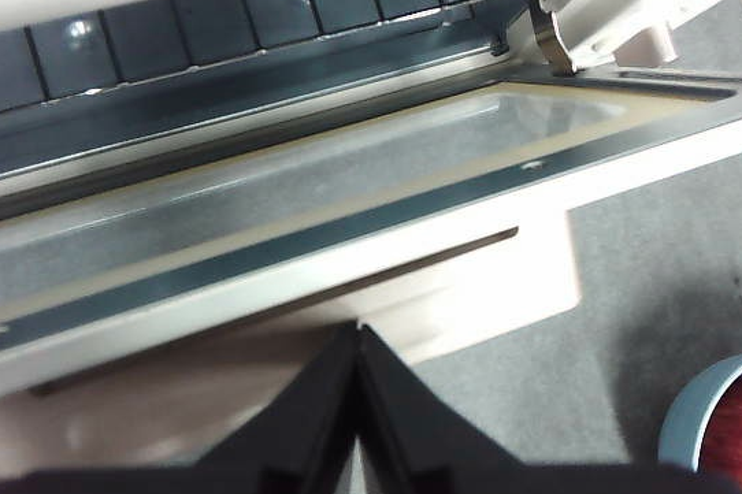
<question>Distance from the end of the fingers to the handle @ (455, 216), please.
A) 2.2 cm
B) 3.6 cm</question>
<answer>B</answer>
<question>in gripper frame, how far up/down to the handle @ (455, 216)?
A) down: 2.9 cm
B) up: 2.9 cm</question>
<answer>B</answer>
